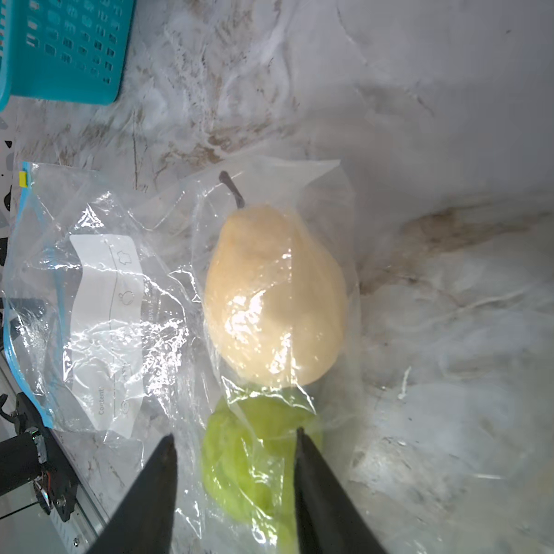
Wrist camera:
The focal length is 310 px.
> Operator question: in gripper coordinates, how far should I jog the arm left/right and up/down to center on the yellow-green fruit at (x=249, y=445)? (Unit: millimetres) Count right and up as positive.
(+6, -59)
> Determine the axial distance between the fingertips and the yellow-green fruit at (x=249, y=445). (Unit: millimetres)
45
